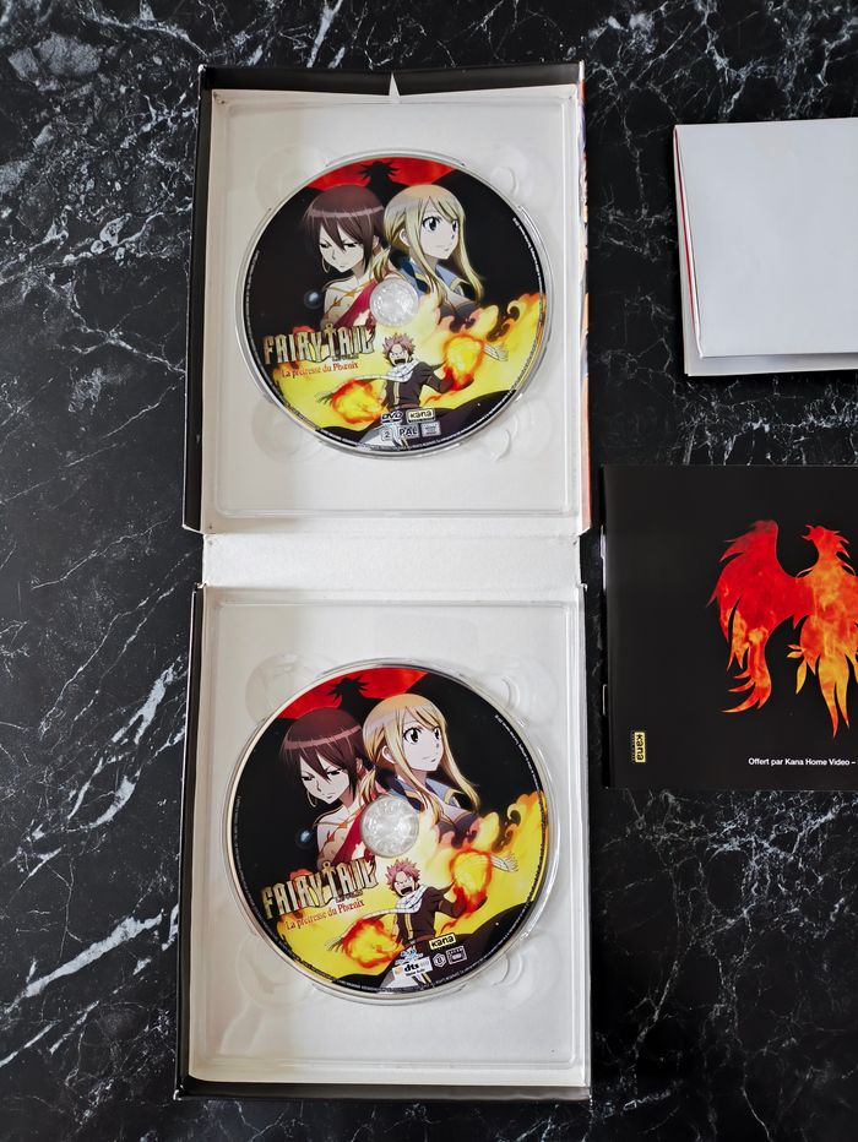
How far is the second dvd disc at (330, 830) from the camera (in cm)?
30.7
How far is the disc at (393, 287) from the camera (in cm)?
32.3
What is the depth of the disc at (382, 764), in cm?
30.7
